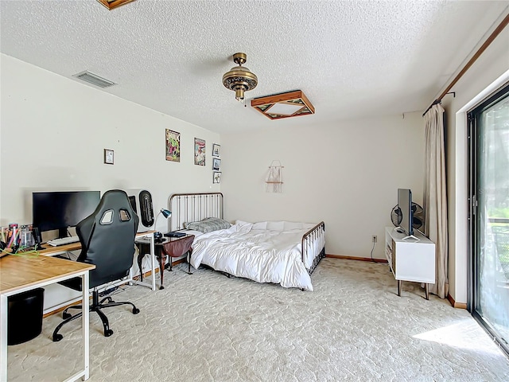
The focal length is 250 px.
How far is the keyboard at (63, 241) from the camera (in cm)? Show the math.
Edge pixels: (47, 244), (78, 237)
Real size ≈ 29.2 cm
Apparent size = √((78 - 47)² + (244 - 237)²) = 32 px
Distance = focal length × real size / apparent size = 250 × 29.2 / 32 = 228.1 cm
